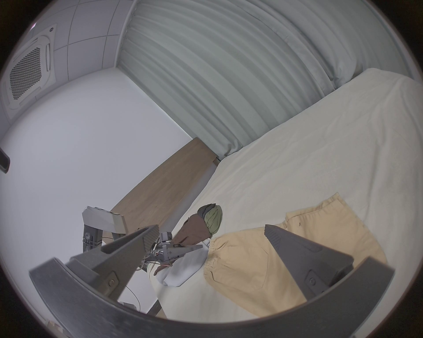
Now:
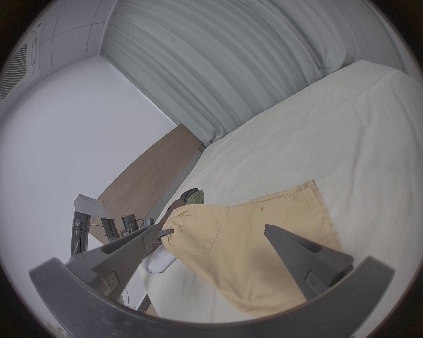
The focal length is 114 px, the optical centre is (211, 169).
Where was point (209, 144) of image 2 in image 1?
[224, 157]
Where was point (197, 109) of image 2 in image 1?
[213, 123]
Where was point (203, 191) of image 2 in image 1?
[221, 207]
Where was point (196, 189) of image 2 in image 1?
[214, 205]
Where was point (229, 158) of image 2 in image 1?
[247, 174]
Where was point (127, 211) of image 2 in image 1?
[142, 222]
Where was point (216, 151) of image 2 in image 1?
[232, 165]
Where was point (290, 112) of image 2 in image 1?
[307, 128]
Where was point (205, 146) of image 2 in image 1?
[220, 159]
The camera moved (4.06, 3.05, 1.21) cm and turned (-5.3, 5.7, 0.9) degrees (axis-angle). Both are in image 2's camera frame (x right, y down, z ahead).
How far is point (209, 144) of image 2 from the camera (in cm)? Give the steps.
In image 1: (224, 157)
Lens distortion: small
Corrected for the turn = (224, 157) rotated by (5.3, -5.7, -0.9) degrees = (212, 146)
Parallax in x = 212 - 209 = 3 px, too small to triangulate
Depth: about 144.9 cm
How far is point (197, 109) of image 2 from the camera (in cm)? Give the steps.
In image 1: (213, 123)
Lens distortion: small
Corrected for the turn = (213, 123) rotated by (5.3, -5.7, -0.9) degrees = (201, 110)
Parallax in x = 201 - 197 = 4 px, too small to triangulate
Depth: about 122.6 cm
